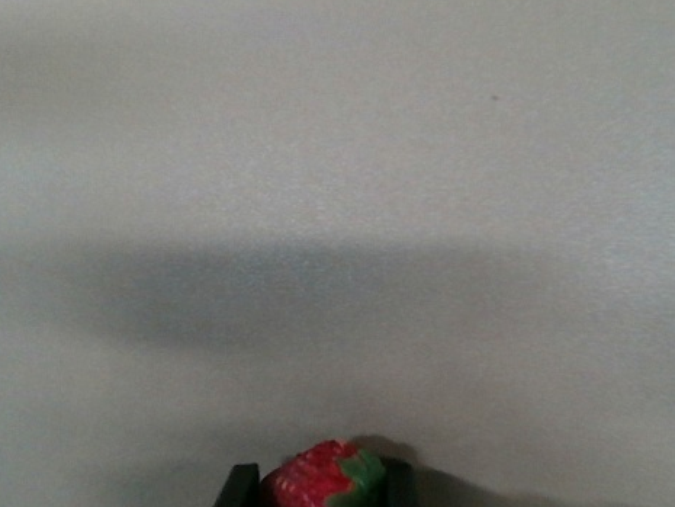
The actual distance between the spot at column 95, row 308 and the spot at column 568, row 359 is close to 146 mm.
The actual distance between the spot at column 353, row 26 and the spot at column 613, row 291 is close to 99 mm.
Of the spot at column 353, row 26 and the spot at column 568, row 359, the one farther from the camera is the spot at column 353, row 26.
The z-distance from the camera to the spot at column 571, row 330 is 137 mm.
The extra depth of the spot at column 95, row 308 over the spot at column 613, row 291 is 51 mm.
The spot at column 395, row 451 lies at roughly 151 mm from the camera.
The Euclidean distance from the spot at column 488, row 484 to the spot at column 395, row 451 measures 26 mm.
